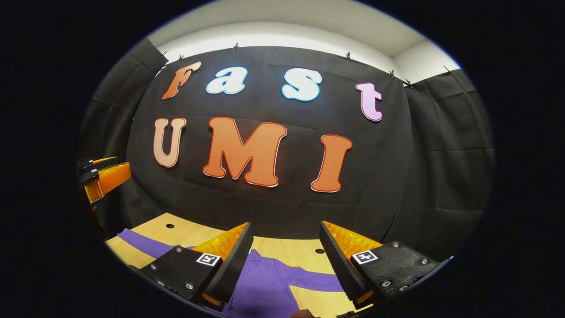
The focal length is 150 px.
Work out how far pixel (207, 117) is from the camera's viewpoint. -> Approx. 21.7 in
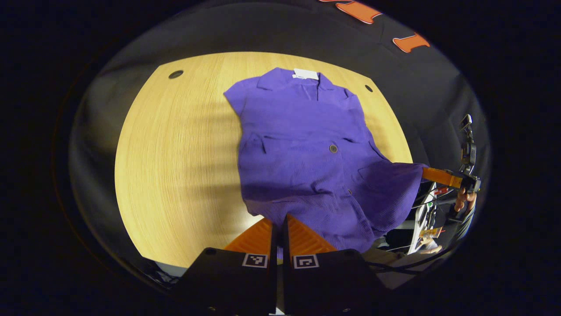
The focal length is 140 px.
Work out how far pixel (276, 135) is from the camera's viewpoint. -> Approx. 12.6 in
